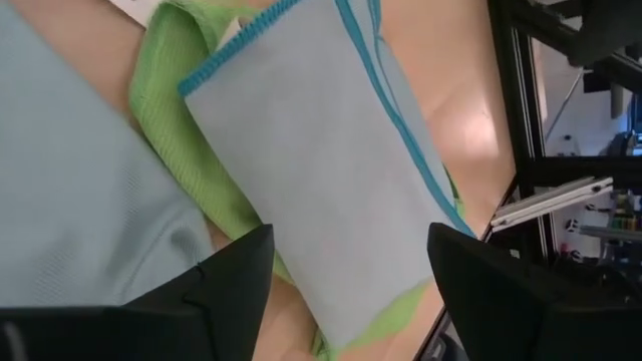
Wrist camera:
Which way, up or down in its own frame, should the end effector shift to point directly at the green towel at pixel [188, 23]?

Up

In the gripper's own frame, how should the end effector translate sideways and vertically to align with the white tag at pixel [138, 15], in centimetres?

8.8 cm to the left; 7.6 cm up

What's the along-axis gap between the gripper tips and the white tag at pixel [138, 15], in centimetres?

Around 5.5 cm

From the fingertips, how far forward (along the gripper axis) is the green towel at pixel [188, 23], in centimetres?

Around 6.3 cm

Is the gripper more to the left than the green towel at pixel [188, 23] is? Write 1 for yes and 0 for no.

0

